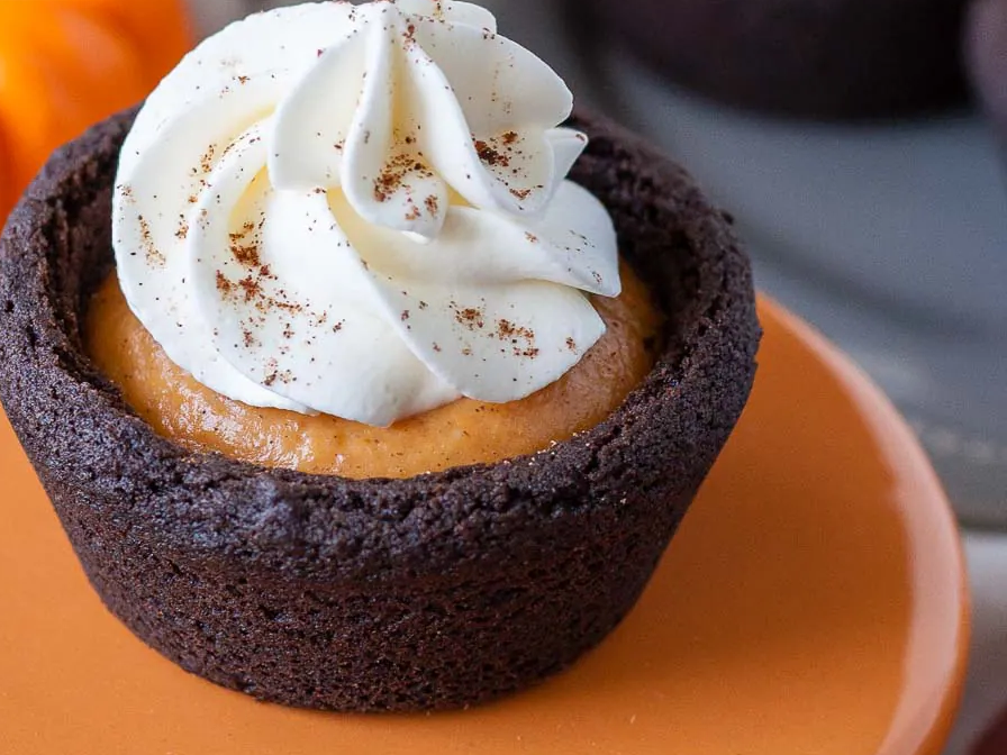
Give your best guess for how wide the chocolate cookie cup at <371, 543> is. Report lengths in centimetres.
Looks like 6.0 centimeters.

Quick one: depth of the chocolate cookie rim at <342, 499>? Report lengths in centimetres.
I'd estimate 28.5 centimeters.

